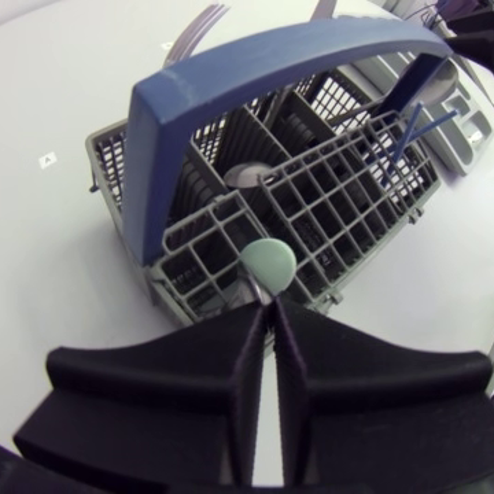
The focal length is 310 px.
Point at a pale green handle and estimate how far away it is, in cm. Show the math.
Location: (271, 261)
Endpoints: (255, 277), (287, 245)
Size in pixels = sqrt((287 - 255)^2 + (277 - 245)^2) = 45 px
Physical size ≈ 1.7 cm
Depth = focal length * physical size / size in pixels = 310 * 1.7 / 45 = 11.7 cm
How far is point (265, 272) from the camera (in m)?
0.118
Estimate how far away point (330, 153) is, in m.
0.186
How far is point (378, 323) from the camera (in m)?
0.292
